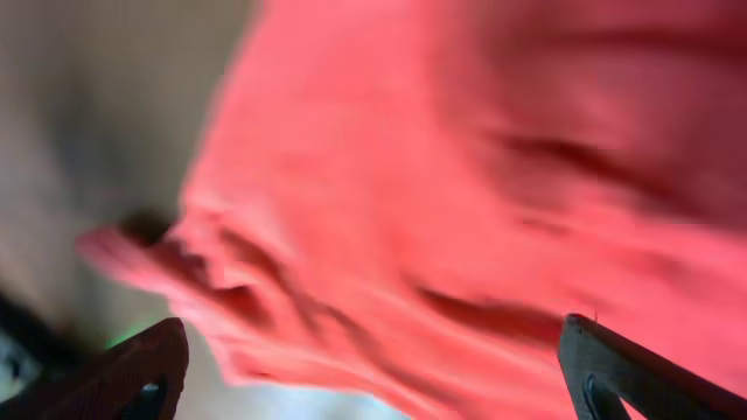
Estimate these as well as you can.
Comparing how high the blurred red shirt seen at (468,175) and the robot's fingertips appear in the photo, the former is higher.
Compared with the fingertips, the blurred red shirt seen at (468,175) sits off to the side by 4.3 centimetres to the right.
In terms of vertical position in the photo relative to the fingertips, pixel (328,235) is further up.
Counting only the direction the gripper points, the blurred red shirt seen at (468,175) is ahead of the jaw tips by 8.8 centimetres.
